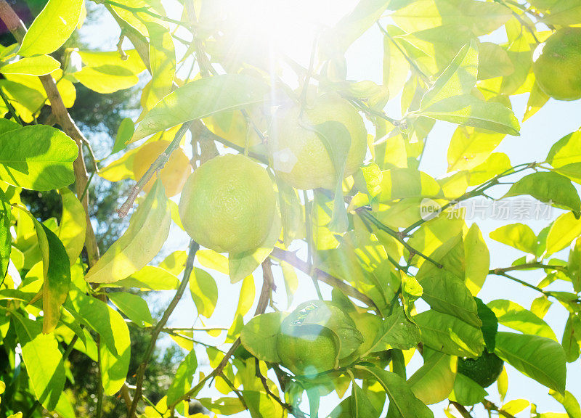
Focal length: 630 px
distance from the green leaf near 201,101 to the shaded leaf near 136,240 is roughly 0.12 metres
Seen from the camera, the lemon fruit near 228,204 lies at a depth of 0.45 metres.
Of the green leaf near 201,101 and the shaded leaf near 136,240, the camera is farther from the shaded leaf.
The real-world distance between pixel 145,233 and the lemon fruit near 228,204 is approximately 0.06 metres.
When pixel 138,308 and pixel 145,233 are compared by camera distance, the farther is pixel 138,308.
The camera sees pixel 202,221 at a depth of 0.46 metres.
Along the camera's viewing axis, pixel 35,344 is 0.57 metres out.
